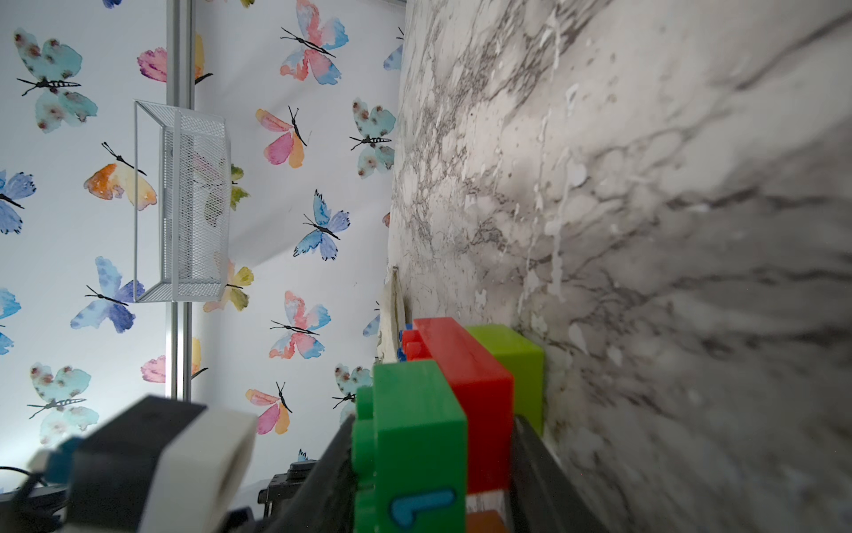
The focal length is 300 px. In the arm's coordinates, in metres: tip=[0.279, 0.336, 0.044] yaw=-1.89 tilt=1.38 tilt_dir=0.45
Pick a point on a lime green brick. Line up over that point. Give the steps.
Lime green brick: at (519, 354)
Where the gripper would land: (539, 430)
Offset right in the picture ≈ 0.010 m (measured parallel to the ground, though from here the point appears left of the landing spot)
Offset up in the picture ≈ 0.023 m
Picture right, in the arm's axes = (cos(yaw), sin(yaw)) = (cos(-1.89), sin(-1.89)) = (-0.314, -0.949)
Picture up, in the arm's axes = (-sin(yaw), cos(yaw)) = (0.949, -0.314)
Move = offset right × picture right + offset up × picture up = 0.010 × (-0.314, -0.949) + 0.023 × (0.949, -0.314) = (0.019, -0.017) m
New position = tip + move = (0.279, 0.336) + (0.019, -0.017) = (0.298, 0.319) m
Length of the move = √(0.019² + (-0.017)²) = 0.025 m
Lined up already (within 0.02 m)? 0.025 ≥ 0.02, so no
